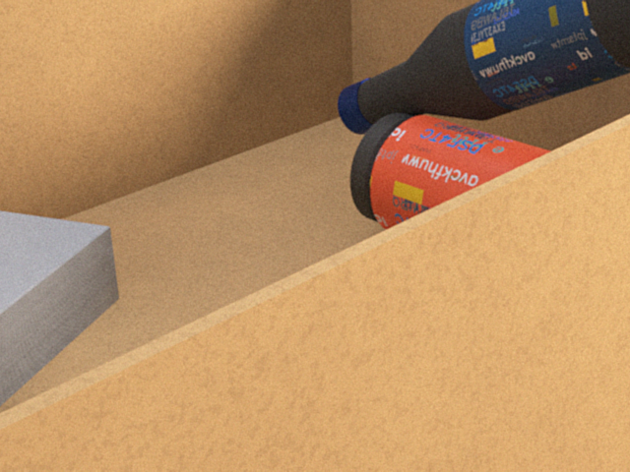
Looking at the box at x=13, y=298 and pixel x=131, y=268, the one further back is pixel x=131, y=268.
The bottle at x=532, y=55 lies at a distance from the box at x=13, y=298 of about 26 centimeters.
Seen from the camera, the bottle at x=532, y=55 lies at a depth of 54 centimeters.
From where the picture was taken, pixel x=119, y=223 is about 67 centimeters away.
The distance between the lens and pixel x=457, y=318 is 28 centimeters.
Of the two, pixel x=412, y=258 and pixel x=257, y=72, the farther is pixel x=257, y=72.
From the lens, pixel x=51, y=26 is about 63 centimeters away.
